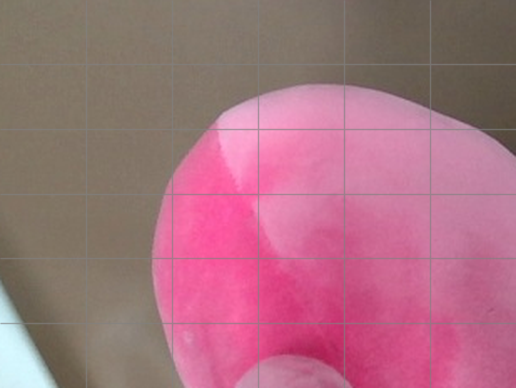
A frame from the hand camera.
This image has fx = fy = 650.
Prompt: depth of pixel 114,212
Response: 0.587 meters.

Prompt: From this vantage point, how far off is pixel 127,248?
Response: 0.598 meters.

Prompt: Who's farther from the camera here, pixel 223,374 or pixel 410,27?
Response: Pixel 410,27.

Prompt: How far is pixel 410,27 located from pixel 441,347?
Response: 0.381 meters.

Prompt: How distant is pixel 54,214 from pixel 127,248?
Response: 0.068 meters.

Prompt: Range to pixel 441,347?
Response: 0.164 meters.

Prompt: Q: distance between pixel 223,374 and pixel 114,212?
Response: 0.439 meters.

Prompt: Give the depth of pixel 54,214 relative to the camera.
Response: 0.594 meters.

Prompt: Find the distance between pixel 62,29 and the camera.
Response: 0.534 meters.

